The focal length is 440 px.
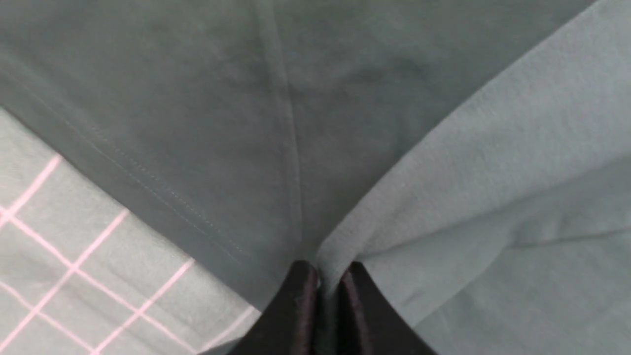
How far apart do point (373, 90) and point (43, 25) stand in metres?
0.144

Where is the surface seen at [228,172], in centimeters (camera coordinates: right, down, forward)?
(-4.2, -0.5, 20.7)

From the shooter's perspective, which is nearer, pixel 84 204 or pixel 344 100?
pixel 344 100

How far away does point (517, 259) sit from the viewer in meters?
0.217

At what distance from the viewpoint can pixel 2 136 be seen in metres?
0.212

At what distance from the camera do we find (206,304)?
0.235 meters

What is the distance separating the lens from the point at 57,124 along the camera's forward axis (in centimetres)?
20.7

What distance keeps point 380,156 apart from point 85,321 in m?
0.187

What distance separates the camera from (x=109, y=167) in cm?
21.2

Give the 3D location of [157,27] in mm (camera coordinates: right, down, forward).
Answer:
(-67, -65, 187)

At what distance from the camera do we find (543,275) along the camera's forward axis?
216mm

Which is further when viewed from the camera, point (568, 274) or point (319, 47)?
point (568, 274)

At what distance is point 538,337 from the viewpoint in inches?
8.63

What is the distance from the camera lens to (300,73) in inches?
7.31

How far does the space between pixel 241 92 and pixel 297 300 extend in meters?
0.121

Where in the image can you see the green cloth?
[443, 162]

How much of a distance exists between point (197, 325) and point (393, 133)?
146mm
